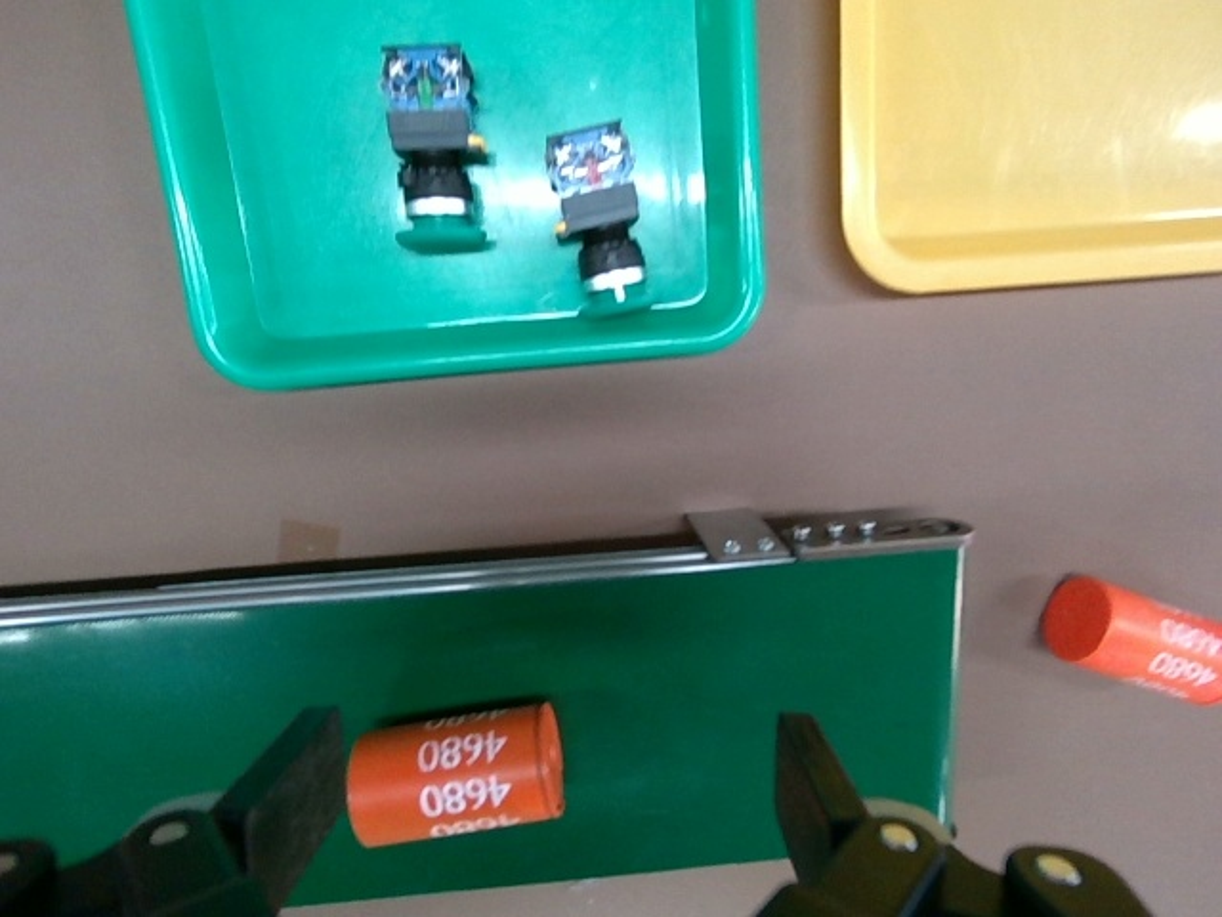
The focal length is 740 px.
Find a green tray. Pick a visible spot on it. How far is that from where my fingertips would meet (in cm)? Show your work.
Where the fingertips would meet: at (567, 730), depth ~ 16.4 cm
Green tray: at (308, 295), depth ~ 34.2 cm
Ahead = object depth - fingertip depth = 34.2 - 16.4 = 17.8 cm
Right of the fingertips ~ -13.2 cm
Down from the fingertips ~ -13.7 cm
Total distance = sqrt(ahead**2 + right**2 + down**2) = sqrt(17.8**2 + (-13.2)**2 + (-13.7)**2) = 26.1 cm
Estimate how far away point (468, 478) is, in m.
0.368
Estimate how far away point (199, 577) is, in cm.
37.2
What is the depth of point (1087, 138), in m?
0.344
